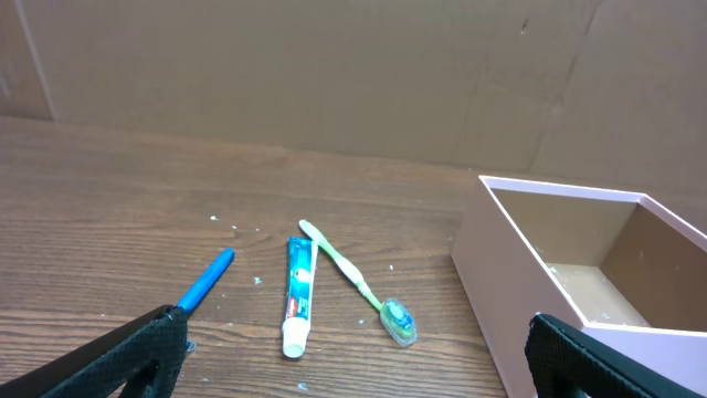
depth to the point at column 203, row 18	50.6 centimeters
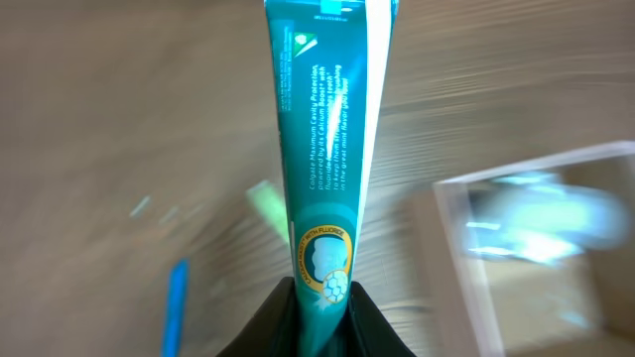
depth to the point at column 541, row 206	36.4 centimeters
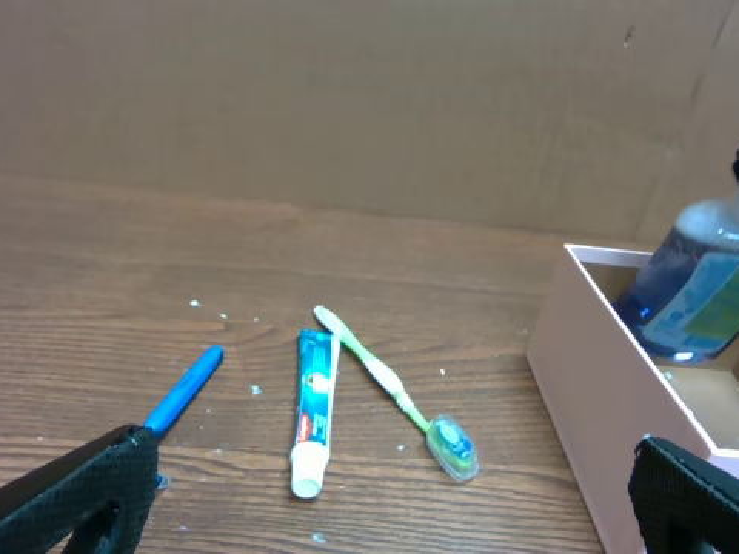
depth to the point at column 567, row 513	28.1 centimeters
